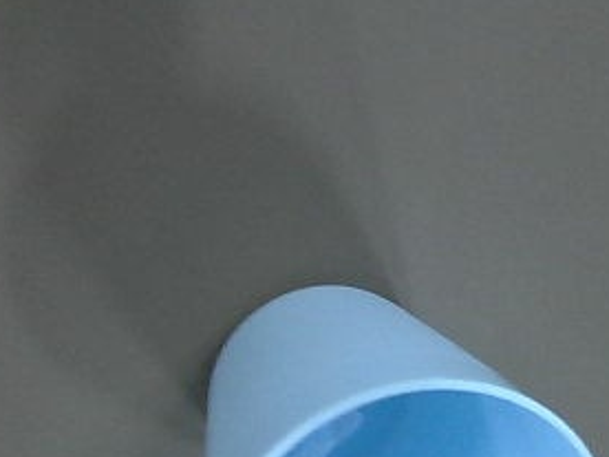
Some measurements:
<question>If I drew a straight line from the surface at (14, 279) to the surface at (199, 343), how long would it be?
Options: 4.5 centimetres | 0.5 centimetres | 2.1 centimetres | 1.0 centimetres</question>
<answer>4.5 centimetres</answer>
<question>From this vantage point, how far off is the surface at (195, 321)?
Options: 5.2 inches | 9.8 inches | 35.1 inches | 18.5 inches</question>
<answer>9.8 inches</answer>
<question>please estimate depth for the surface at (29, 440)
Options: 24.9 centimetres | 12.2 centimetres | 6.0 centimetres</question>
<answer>24.9 centimetres</answer>
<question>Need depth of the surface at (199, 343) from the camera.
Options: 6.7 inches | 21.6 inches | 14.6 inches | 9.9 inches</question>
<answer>9.9 inches</answer>
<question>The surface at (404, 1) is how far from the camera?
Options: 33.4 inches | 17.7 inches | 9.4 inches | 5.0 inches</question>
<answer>9.4 inches</answer>
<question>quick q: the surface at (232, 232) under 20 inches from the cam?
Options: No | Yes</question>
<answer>Yes</answer>
